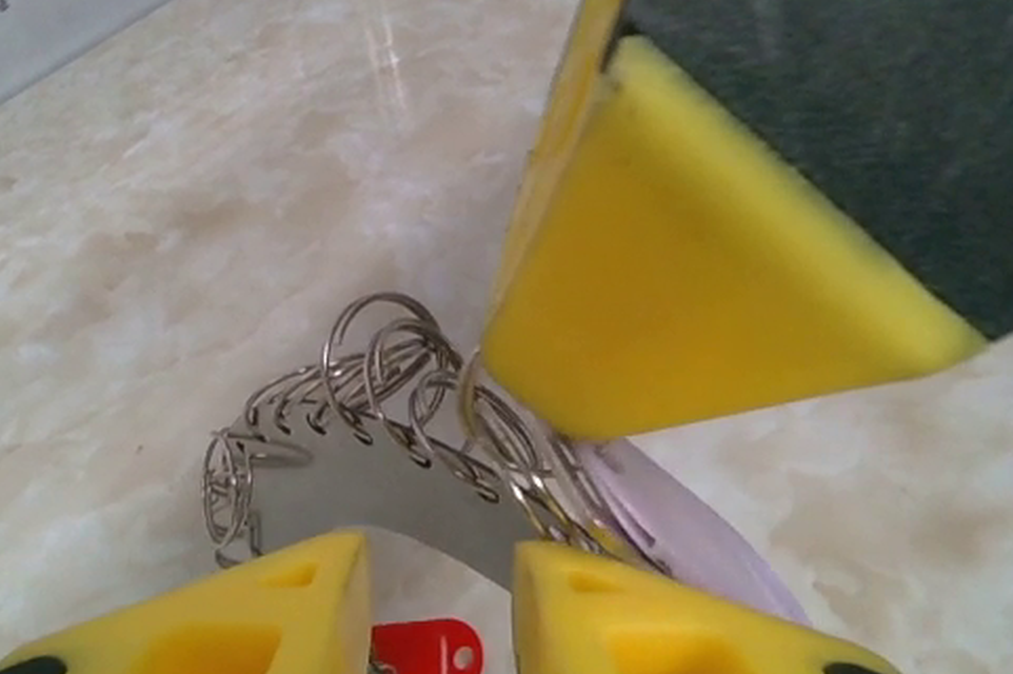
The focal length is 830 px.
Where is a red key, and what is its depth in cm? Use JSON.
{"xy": [434, 656], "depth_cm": 23.0}
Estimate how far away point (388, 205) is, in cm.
39.5
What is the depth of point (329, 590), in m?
0.077
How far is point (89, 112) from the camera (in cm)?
50.4
